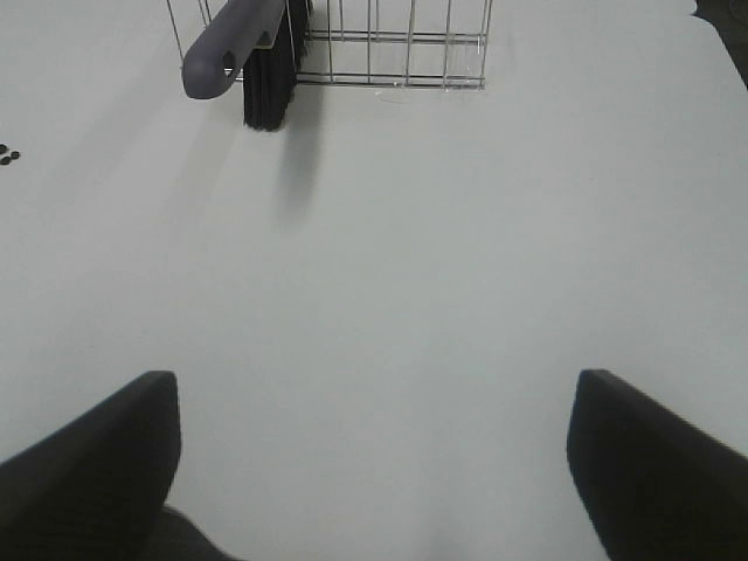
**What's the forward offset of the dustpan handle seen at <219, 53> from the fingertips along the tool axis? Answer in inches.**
11.3

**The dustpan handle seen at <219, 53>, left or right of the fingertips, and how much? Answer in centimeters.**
left: 9.0

